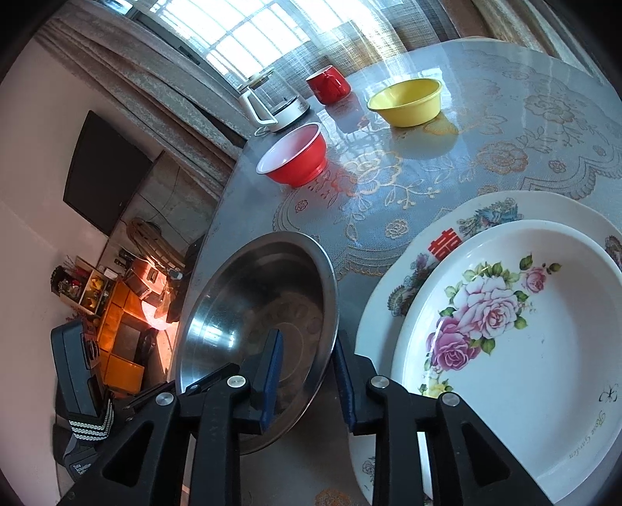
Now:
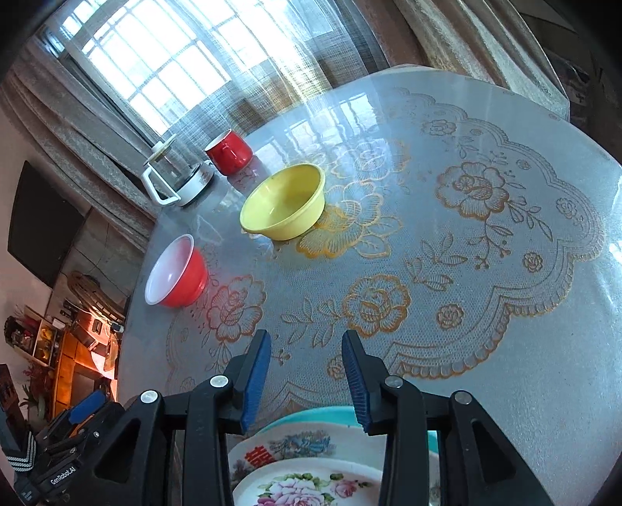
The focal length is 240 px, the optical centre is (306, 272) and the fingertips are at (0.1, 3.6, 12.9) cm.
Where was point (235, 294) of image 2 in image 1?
[365, 164]
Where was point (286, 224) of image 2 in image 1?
[416, 105]
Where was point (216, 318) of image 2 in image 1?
[344, 183]
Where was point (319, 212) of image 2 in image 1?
[438, 110]
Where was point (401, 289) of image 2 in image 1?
[518, 149]
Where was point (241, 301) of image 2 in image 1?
[374, 166]
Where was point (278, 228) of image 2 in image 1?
[409, 108]
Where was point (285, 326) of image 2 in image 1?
[428, 173]
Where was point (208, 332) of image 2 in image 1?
[336, 195]
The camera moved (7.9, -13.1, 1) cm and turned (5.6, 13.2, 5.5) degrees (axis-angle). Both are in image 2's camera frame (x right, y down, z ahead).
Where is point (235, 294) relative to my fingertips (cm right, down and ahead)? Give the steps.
Same point in image 1: (365, 164)
Lens distortion: too large to triangulate
Estimated depth ≈ 26.7 cm
Right of the camera ≈ -8.2 cm
Down from the camera ≈ 2.5 cm
From the fingertips = (right, down, depth) − fingertips = (-8.2, 2.5, 26.7) − (0.1, 3.6, 12.9) = (-8.3, -1.1, 13.8) cm
Would closing now pinch that exact spot? no
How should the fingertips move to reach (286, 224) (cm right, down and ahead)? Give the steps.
Same point in image 1: (416, 105)
Lens distortion: too large to triangulate
Estimated depth ≈ 22.8 cm
Right of the camera = (x − centre x) × depth / focal length = (286 − 306) × 22.8 / 240 = -1.9 cm
Down from the camera = (y − centre y) × depth / focal length = (224 − 272) × 22.8 / 240 = -4.6 cm
From the fingertips = (right, down, depth) − fingertips = (-1.9, -4.6, 22.8) − (0.1, 3.6, 12.9) = (-2.0, -8.2, 9.9) cm
Would closing now pinch that exact spot? no
